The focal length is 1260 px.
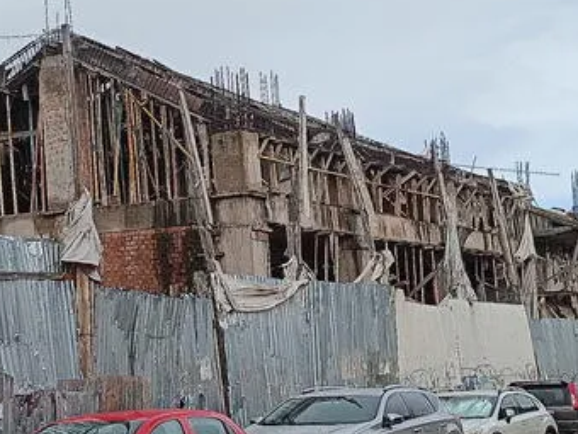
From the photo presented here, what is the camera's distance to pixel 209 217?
82.0 ft

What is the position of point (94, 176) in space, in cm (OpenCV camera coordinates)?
(-435, -92, 2809)

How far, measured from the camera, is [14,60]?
2974cm

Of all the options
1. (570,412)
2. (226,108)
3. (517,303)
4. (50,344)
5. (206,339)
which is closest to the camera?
(50,344)

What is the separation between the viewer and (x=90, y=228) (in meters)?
17.8

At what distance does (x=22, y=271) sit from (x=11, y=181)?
13702mm

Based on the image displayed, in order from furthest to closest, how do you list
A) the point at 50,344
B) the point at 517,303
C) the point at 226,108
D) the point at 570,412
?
the point at 517,303 > the point at 226,108 > the point at 570,412 > the point at 50,344

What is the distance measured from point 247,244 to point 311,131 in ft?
15.3

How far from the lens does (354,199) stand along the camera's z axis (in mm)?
31522

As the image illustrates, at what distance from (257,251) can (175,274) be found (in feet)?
6.80

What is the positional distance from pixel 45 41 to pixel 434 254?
1438 centimetres

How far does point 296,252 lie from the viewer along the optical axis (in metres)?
23.9

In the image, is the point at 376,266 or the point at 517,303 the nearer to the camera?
the point at 376,266

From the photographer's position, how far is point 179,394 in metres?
19.2

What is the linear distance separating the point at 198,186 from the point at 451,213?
1111cm

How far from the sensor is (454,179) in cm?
3921

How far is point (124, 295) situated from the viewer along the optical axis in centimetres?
1850

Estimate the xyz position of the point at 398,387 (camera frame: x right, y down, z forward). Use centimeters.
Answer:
(154, 240, 1798)

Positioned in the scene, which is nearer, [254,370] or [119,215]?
[254,370]

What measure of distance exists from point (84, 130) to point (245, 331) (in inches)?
363

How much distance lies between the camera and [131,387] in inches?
687

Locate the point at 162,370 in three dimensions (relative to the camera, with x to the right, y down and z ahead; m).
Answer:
(-1.92, 2.32, 19.05)
